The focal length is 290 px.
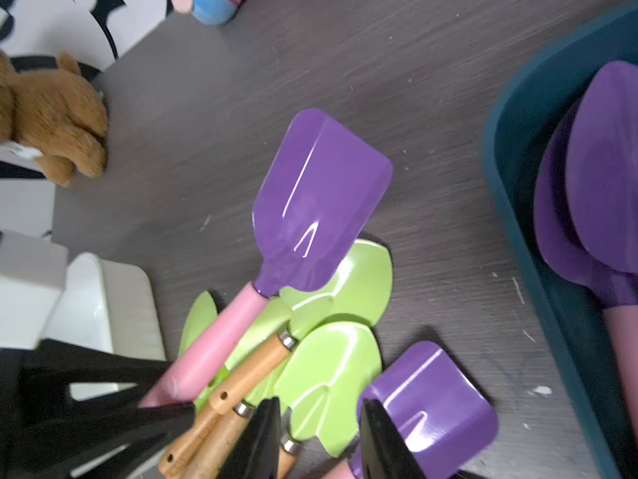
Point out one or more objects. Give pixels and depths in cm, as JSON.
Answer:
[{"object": "dark teal storage box", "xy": [509, 210], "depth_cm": 13.5}]

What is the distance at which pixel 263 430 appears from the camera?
0.264 feet

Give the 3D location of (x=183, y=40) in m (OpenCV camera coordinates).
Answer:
(-0.195, -0.267, 0.430)

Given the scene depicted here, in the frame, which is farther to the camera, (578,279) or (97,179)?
(97,179)

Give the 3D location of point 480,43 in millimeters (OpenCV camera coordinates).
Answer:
(121, -136, 218)

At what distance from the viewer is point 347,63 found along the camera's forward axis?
0.909ft

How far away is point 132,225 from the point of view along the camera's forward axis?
0.43 meters

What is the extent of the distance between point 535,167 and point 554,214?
3.8cm

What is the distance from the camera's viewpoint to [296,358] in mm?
239

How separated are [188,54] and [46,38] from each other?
0.33 metres

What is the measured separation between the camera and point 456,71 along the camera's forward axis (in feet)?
0.74

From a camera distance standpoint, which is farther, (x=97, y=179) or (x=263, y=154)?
(x=97, y=179)

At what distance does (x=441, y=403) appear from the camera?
184 mm

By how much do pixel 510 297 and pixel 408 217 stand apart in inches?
3.34

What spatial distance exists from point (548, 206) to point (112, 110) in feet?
2.06

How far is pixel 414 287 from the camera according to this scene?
21.6cm

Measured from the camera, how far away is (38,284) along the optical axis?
0.10 metres

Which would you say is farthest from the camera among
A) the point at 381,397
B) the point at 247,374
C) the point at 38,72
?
the point at 38,72
